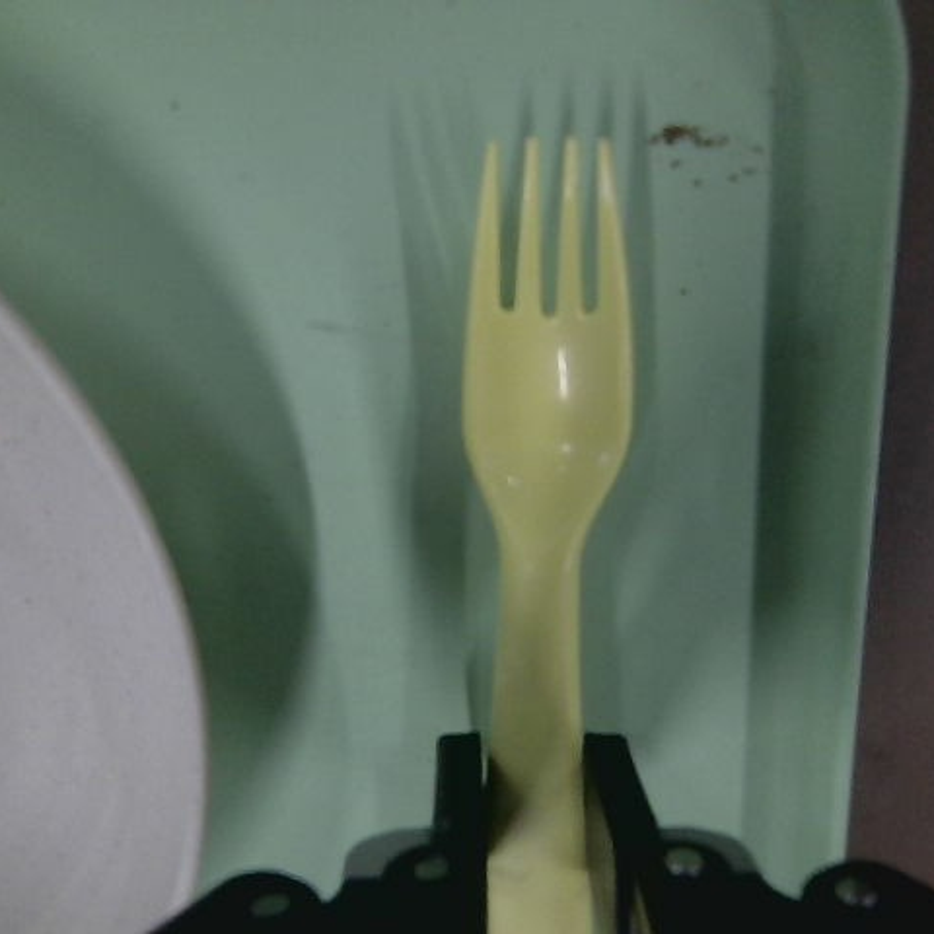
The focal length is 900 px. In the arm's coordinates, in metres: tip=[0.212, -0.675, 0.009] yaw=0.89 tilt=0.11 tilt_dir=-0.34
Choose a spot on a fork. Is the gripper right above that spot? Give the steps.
Fork: pixel (549, 378)
Where the gripper would land: (532, 795)
Error right in the picture ≈ 0.003 m
Error up in the picture ≈ 0.074 m
Picture right, in the arm's axes = (cos(yaw), sin(yaw)) = (cos(0.89), sin(0.89)) = (0.629, 0.777)
Picture up, in the arm's axes = (-sin(yaw), cos(yaw)) = (-0.777, 0.629)
Move = error right × picture right + error up × picture up = 0.003 × (0.629, 0.777) + 0.074 × (-0.777, 0.629) = (-0.056, 0.049) m
Goal = tip + move = (0.212, -0.675) + (-0.056, 0.049) = (0.156, -0.626) m
Distance to move = √((-0.056)² + 0.049²) = 0.074 m
Lined up (within 0.02 m)? 0.074 ≥ 0.02, so no
